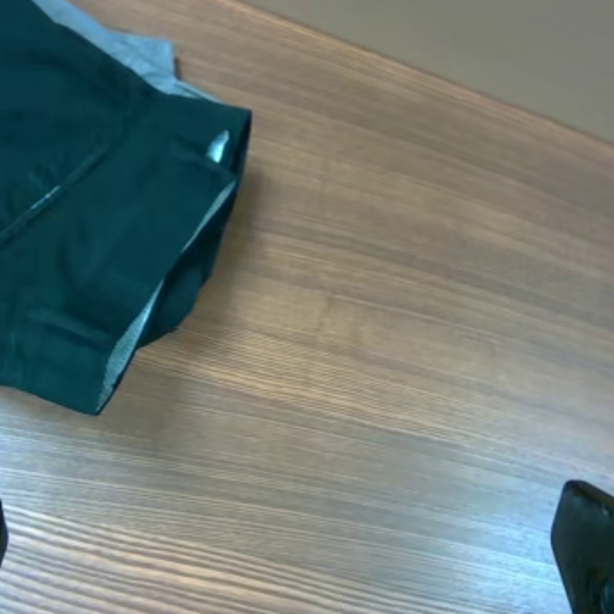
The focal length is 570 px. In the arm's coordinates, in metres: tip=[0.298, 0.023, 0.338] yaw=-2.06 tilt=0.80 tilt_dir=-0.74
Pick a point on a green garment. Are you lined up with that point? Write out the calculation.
Green garment: at (37, 202)
Spot straight below the gripper: (164, 497)
Error right in the image ≈ -0.100 m
Error up in the image ≈ 0.183 m
Image right, in the arm's axes = (cos(yaw), sin(yaw)) = (cos(-2.06), sin(-2.06)) = (-0.470, -0.883)
Image up, in the arm's axes = (-sin(yaw), cos(yaw)) = (0.883, -0.470)
Move = error right · image right + error up · image up = -0.100 · (-0.470, -0.883) + 0.183 · (0.883, -0.470) = (0.209, 0.002) m
New position = tip + move = (0.298, 0.023) + (0.209, 0.002) = (0.507, 0.025) m
Length of the move = √(0.209² + 0.002²) = 0.209 m
Lined up (within 0.02 m)? 0.209 ≥ 0.02, so no
